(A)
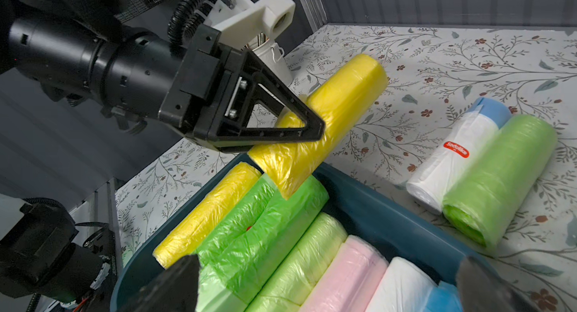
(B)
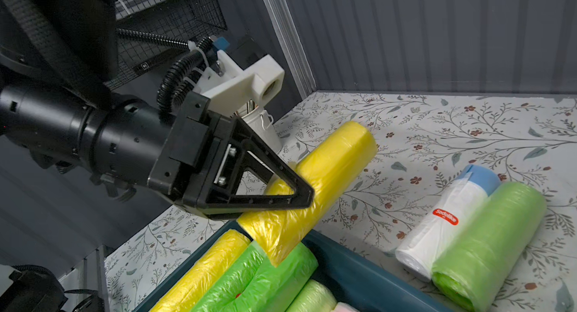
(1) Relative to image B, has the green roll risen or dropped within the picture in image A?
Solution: risen
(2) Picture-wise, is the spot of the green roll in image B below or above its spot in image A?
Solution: below
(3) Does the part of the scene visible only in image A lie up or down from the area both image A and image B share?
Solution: down
